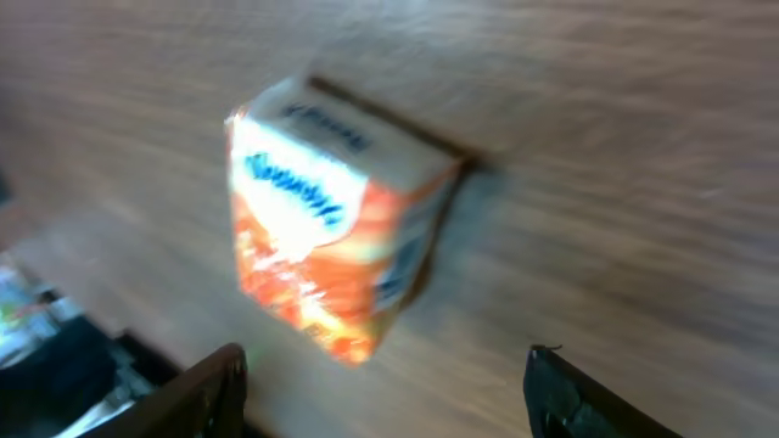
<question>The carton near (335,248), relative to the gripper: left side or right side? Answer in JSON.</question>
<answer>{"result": "left"}</answer>
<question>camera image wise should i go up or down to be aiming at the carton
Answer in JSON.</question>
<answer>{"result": "up"}</answer>
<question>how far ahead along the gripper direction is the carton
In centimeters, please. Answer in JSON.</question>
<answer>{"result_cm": 1.0}</answer>
